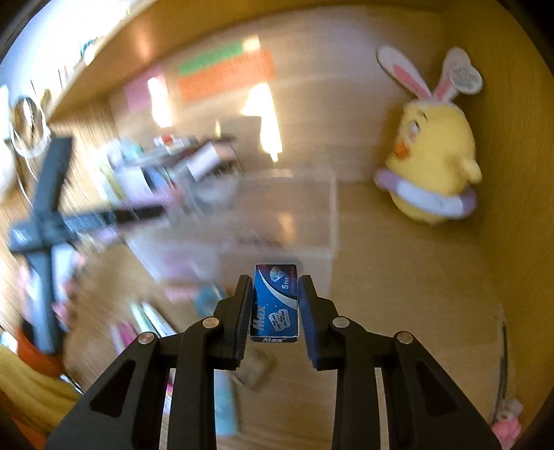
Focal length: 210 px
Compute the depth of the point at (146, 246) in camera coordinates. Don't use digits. nine inches
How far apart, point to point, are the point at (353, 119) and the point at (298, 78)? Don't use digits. five inches
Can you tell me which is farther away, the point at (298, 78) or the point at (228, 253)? the point at (298, 78)
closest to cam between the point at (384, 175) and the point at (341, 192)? the point at (384, 175)
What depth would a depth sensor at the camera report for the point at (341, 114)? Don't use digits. thirteen inches
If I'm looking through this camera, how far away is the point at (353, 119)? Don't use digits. thirteen inches
